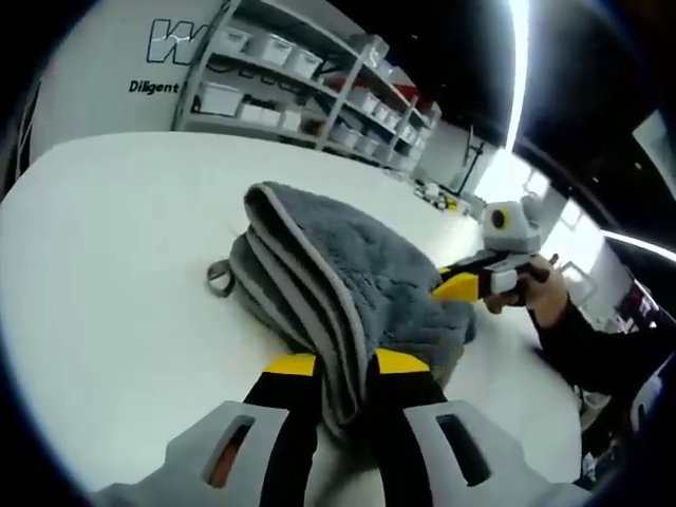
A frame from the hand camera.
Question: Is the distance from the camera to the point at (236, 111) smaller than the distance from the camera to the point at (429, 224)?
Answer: no

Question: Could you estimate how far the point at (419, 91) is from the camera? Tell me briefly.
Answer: I'd say 402.5 cm.

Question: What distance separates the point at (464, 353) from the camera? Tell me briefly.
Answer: 20.7 cm.

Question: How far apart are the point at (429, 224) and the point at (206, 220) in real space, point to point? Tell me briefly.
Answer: I'd say 60.9 cm.

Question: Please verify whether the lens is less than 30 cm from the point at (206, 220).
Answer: yes

